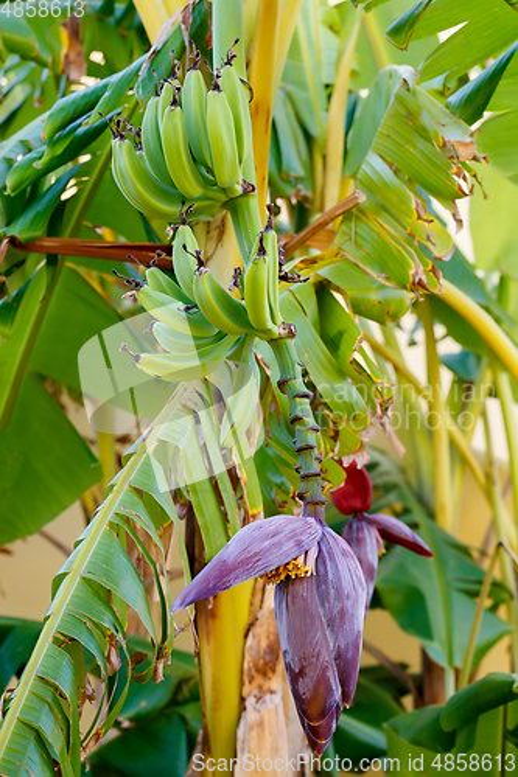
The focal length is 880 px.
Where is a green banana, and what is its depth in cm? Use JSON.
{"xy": [273, 266], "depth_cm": 105.6}
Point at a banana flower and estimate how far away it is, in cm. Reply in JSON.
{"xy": [301, 609], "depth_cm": 94.5}
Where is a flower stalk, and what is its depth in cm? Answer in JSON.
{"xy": [301, 425], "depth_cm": 96.6}
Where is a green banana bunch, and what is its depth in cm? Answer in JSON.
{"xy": [187, 145], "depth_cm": 116.2}
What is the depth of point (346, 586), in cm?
95.3
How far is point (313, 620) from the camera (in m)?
0.940
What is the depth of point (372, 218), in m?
1.536
